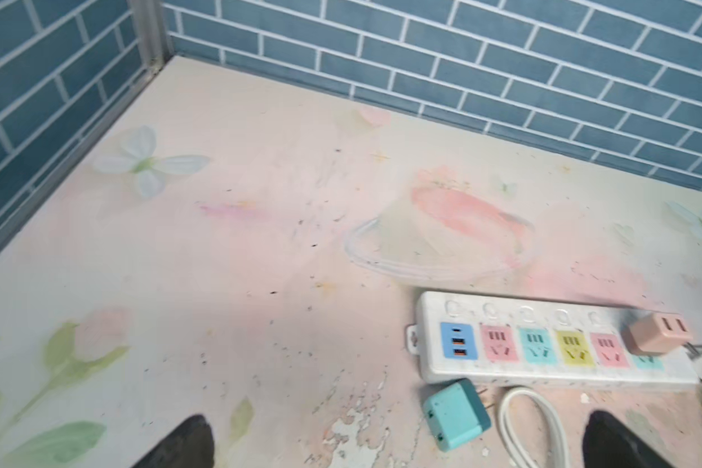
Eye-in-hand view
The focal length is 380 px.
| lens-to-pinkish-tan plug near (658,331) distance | 15 inches. |
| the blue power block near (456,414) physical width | 2 inches. |
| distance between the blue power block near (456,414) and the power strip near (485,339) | 3 inches. |
